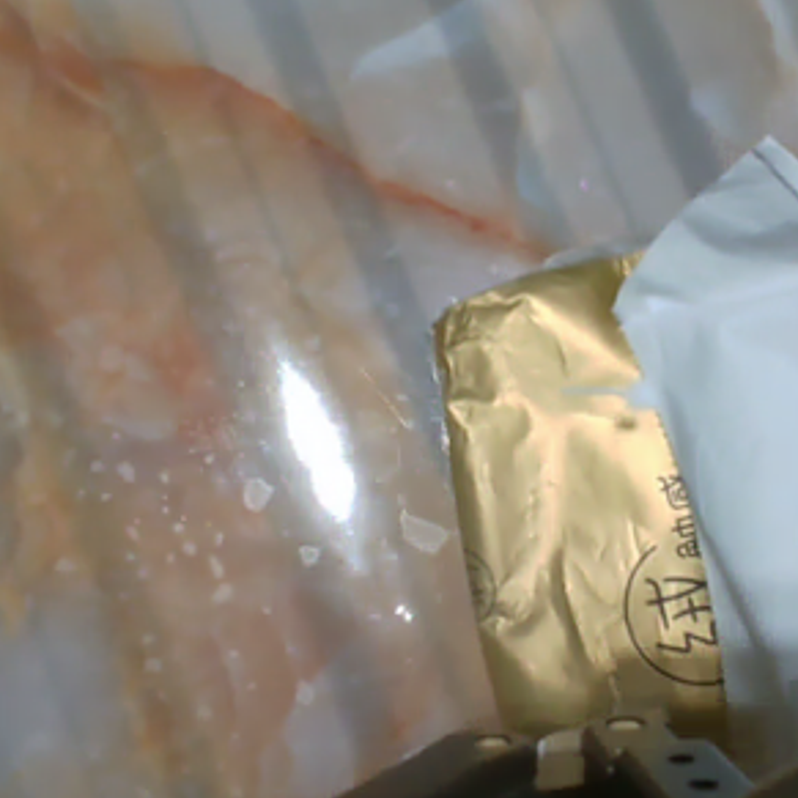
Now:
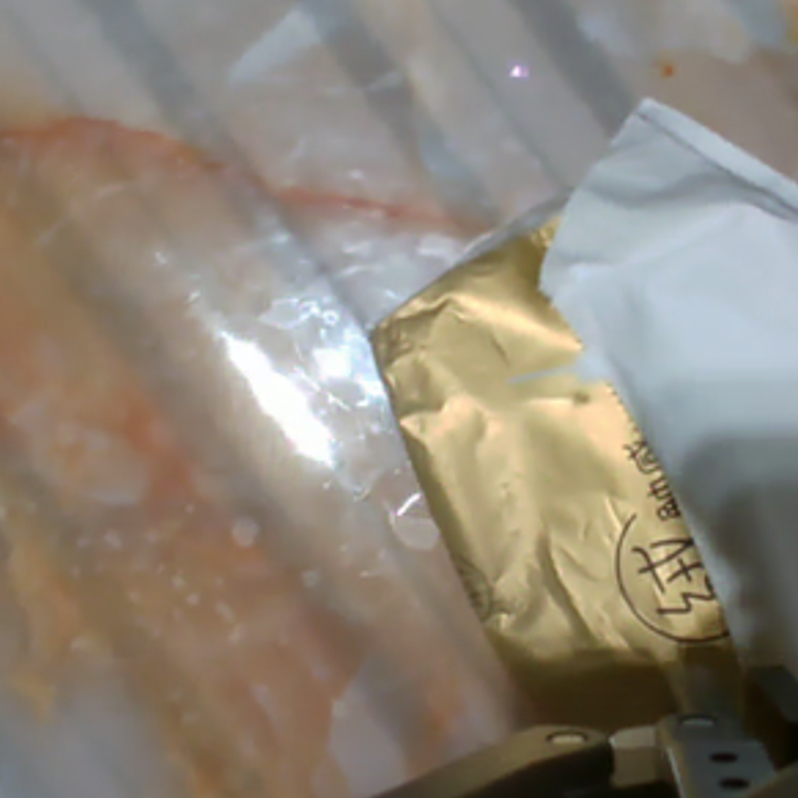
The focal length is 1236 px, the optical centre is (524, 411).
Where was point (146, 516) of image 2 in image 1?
[165, 456]
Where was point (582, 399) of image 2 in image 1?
[628, 424]
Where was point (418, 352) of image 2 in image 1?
[483, 341]
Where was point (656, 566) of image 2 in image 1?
[665, 601]
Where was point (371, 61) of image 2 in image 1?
[489, 85]
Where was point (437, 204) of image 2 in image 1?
[519, 228]
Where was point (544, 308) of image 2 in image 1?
[611, 330]
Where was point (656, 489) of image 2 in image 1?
[681, 526]
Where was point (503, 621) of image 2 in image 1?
[500, 624]
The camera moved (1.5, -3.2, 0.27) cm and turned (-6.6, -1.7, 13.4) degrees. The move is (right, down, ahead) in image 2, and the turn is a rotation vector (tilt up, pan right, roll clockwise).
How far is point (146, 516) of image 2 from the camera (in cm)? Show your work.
In image 1: (165, 456)
Lens distortion: small
Without the rotation = (165, 456) rotated by (6.6, 1.7, -13.4) degrees = (208, 392)
Shift in y = 392 - 516 = -124 px
Pixels from centre = 392 - 411 = -19 px
Depth = (focal length · move down - pixels from centre · move ahead) / shift = (1236 · (-3.2) - (-19) · 0.27) / (-124) = (-3955.2 - (-5.13)) / (-124) = -3950.07 / (-124) = 31.9 cm
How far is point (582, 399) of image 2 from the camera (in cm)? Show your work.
In image 1: (628, 424)
Lens distortion: small
Without the rotation = (628, 424) rotated by (6.6, 1.7, -13.4) degrees = (649, 253)
Shift in y = 253 - 399 = -146 px
Pixels from centre = 253 - 411 = -158 px
Depth = (focal length · move down - pixels from centre · move ahead) / shift = (1236 · (-3.2) - (-158) · 0.27) / (-146) = (-3955.2 - (-42.66)) / (-146) = -3912.54 / (-146) = 26.8 cm
